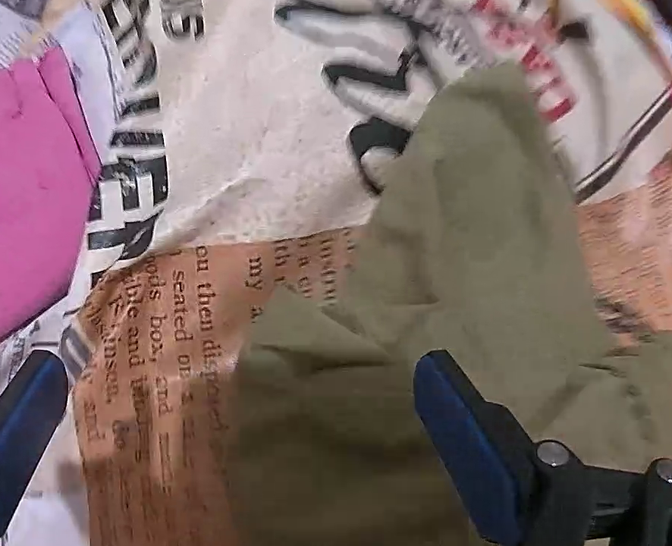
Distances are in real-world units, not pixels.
[INFO] d(point x=256, y=302, point x=160, y=318): 0.04 meters
[INFO] closest between point x=256, y=302 and point x=384, y=19: Point x=256, y=302
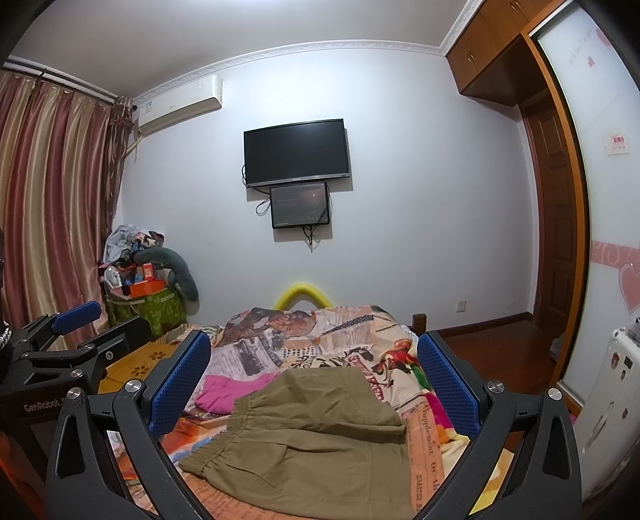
[INFO] d(point x=517, y=262, point x=204, y=124): 2.95 meters
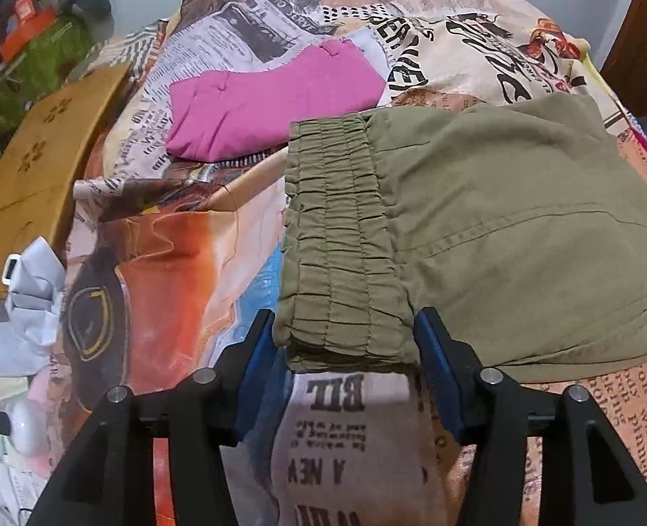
[INFO] d(point x=311, y=207, point x=592, y=309): 0.15 meters
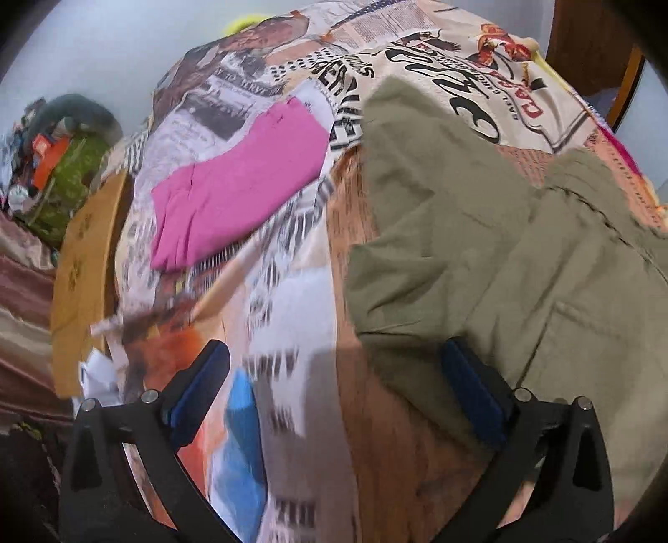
[INFO] d(point x=450, y=107, point x=302, y=306): 0.22 meters
